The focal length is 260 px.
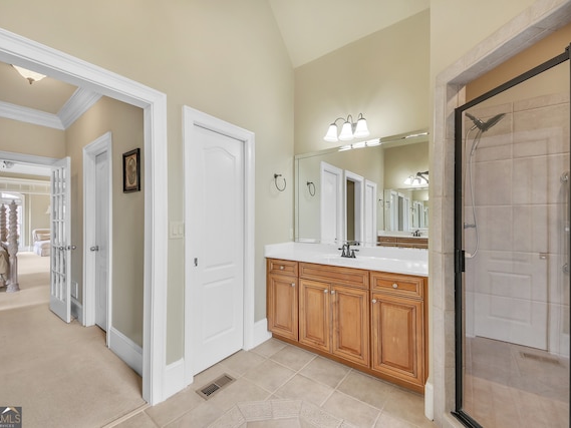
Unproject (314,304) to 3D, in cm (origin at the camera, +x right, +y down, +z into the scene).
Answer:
(27, 84, 245)

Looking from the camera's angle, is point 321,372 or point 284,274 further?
point 284,274

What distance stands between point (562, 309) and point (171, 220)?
2382 millimetres

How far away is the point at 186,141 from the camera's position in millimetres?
1986

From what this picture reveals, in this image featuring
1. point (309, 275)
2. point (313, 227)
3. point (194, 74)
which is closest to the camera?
point (194, 74)

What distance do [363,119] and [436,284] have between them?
170 centimetres

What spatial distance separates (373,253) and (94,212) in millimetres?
3206

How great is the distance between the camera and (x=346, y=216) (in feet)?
9.38

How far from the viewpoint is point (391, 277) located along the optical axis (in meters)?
1.99

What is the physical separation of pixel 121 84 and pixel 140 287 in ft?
5.06

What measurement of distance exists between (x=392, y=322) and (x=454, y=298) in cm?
50

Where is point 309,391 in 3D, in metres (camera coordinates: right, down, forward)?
(0.18, 1.33, 1.97)

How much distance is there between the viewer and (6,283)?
476cm

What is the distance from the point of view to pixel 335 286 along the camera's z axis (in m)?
2.31

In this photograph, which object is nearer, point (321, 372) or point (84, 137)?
point (321, 372)

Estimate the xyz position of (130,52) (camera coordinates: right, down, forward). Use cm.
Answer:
(-102, -107, 170)

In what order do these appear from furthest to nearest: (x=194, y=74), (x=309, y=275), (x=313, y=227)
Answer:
(x=313, y=227)
(x=309, y=275)
(x=194, y=74)

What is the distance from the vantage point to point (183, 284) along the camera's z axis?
2.00 m

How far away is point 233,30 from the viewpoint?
2.45 m

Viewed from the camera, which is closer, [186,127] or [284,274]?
[186,127]

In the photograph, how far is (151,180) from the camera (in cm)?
181

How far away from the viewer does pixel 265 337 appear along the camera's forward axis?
276cm

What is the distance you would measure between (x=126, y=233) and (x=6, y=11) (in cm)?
160
